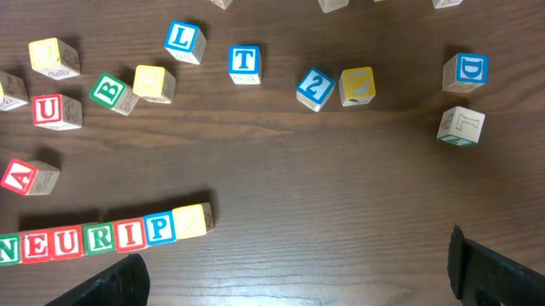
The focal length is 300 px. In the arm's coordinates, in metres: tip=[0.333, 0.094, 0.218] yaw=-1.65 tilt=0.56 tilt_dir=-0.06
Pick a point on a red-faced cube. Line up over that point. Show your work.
Red-faced cube: at (56, 108)
Where the gripper would land: (295, 224)
Gap right in the image ≈ -0.244 m
Gap up in the image ≈ 0.115 m
Image right, in the arm's axes = (cos(yaw), sin(yaw)) = (cos(-1.65), sin(-1.65)) = (-0.079, -0.997)
Image up, in the arm's axes = (-sin(yaw), cos(yaw)) = (0.997, -0.079)
Move = gap right × image right + gap up × image up = -0.244 × (-0.079, -0.997) + 0.115 × (0.997, -0.079) = (0.134, 0.234) m
New position = tip + move = (0.333, 0.094) + (0.134, 0.234) = (0.467, 0.328) m
Length of the move = √(0.134² + 0.234²) = 0.270 m
Already lined up (within 0.02 m)? 0.270 ≥ 0.02, so no
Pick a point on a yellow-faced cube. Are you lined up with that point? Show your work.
Yellow-faced cube: at (153, 86)
Where the gripper would land: (295, 224)
Gap right in the image ≈ -0.144 m
Gap up in the image ≈ 0.138 m
Image right, in the arm's axes = (cos(yaw), sin(yaw)) = (cos(-1.65), sin(-1.65)) = (-0.079, -0.997)
Image up, in the arm's axes = (-sin(yaw), cos(yaw)) = (0.997, -0.079)
Move = gap right × image right + gap up × image up = -0.144 × (-0.079, -0.997) + 0.138 × (0.997, -0.079) = (0.149, 0.133) m
New position = tip + move = (0.333, 0.094) + (0.149, 0.133) = (0.482, 0.227) m
Length of the move = √(0.149² + 0.133²) = 0.200 m
Lined up (within 0.02 m)? 0.200 ≥ 0.02, so no
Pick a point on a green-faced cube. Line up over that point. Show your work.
Green-faced cube: at (113, 95)
Where the gripper would land: (295, 224)
Gap right in the image ≈ -0.186 m
Gap up in the image ≈ 0.130 m
Image right, in the arm's axes = (cos(yaw), sin(yaw)) = (cos(-1.65), sin(-1.65)) = (-0.079, -0.997)
Image up, in the arm's axes = (-sin(yaw), cos(yaw)) = (0.997, -0.079)
Move = gap right × image right + gap up × image up = -0.186 × (-0.079, -0.997) + 0.130 × (0.997, -0.079) = (0.144, 0.175) m
New position = tip + move = (0.333, 0.094) + (0.144, 0.175) = (0.477, 0.269) m
Length of the move = √(0.144² + 0.175²) = 0.227 m
Already lined up (within 0.02 m)? 0.227 ≥ 0.02, so no
